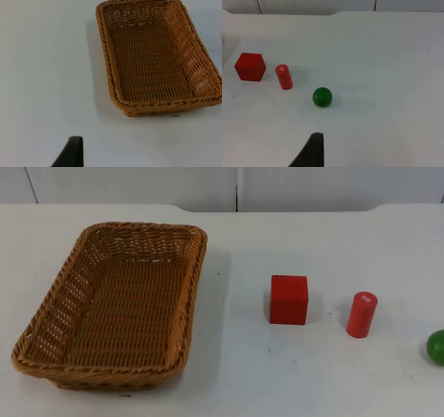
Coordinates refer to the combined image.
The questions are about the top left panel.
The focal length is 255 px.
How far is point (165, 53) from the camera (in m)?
0.54
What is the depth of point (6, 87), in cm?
51.4
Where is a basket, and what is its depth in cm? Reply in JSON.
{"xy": [163, 105], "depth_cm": 39.9}
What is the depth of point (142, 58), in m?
0.53
